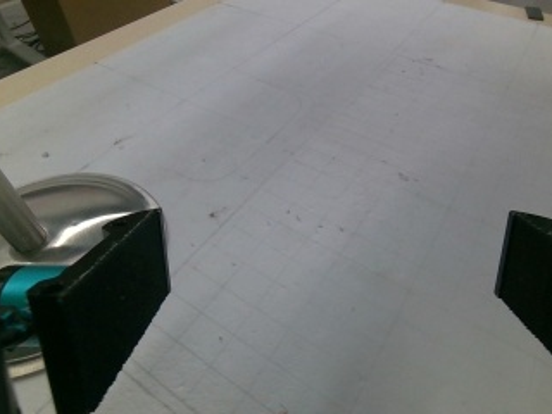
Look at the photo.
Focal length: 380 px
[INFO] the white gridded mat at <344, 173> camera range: 291 mm
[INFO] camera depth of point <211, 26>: 472 mm
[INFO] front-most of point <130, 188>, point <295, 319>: point <295, 319>
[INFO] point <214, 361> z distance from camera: 197 mm
